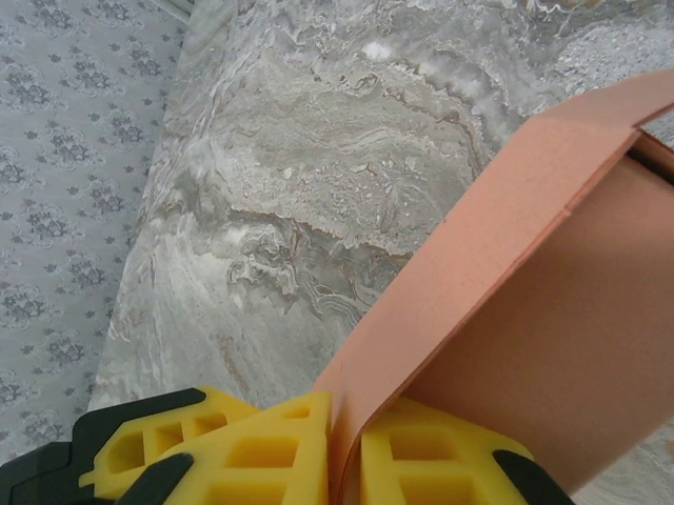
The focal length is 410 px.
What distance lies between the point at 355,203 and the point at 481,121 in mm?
94

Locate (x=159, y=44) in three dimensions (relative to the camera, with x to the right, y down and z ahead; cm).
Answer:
(-29.6, -34.5, 67.5)

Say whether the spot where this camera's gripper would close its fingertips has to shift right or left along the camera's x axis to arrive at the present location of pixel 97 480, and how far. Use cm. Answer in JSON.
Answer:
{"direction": "left", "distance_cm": 7.0}

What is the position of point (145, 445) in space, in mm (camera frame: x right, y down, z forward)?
(-60, 60, 127)

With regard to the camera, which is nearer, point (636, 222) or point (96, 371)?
point (636, 222)

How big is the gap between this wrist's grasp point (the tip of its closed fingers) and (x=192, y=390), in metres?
0.071

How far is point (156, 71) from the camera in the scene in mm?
674

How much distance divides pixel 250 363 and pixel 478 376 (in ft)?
0.863

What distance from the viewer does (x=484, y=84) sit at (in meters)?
0.222

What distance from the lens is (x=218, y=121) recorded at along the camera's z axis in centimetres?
46.5

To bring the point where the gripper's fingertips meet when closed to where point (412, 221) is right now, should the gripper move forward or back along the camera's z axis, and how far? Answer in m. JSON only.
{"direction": "forward", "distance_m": 0.143}

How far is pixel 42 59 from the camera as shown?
569 mm

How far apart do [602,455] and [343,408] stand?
0.181 feet

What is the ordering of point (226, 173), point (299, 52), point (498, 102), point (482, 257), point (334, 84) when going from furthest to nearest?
point (226, 173)
point (299, 52)
point (334, 84)
point (498, 102)
point (482, 257)

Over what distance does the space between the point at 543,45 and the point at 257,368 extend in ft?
0.893

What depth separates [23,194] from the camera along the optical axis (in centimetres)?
55.9

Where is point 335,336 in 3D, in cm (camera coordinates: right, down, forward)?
(-0.2, 5.2, 25.9)

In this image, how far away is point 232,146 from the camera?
426mm

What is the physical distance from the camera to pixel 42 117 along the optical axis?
0.571 meters

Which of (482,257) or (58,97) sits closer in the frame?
(482,257)

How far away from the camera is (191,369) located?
38.2 cm

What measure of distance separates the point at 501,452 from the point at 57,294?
2.237 feet

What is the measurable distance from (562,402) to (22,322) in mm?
685

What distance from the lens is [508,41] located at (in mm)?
218

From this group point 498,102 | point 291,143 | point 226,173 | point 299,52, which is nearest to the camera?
point 498,102

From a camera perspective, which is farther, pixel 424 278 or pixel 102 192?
pixel 102 192

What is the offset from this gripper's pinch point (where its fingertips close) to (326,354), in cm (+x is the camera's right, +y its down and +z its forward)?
(-0.8, 2.9, 16.8)
